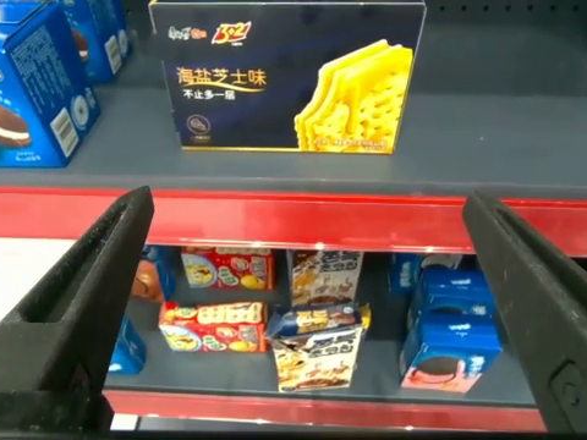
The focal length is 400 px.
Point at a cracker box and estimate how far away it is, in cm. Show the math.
Position in the image: (289, 72)
Edge pixels: (165, 77), (410, 77)
Size in pixels = 410 − 165 = 245 px
Physical size ≈ 16.0 cm
Depth = focal length × physical size / size in pixels = 400 × 16.0 / 245 = 26.1 cm
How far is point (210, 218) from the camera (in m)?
0.283
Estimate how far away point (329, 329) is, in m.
0.478
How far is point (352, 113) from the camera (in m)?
0.276
